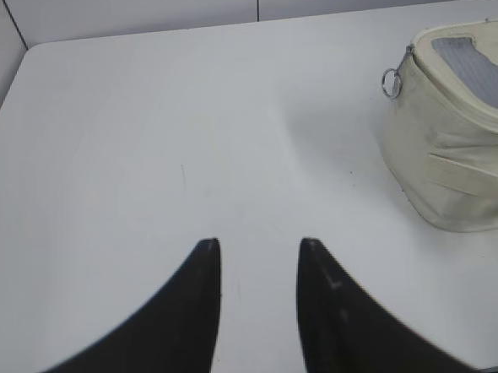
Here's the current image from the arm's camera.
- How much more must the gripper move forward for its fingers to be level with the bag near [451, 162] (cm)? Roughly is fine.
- 22 cm.
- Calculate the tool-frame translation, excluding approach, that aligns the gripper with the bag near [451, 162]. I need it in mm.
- Right by 161 mm, down by 51 mm.
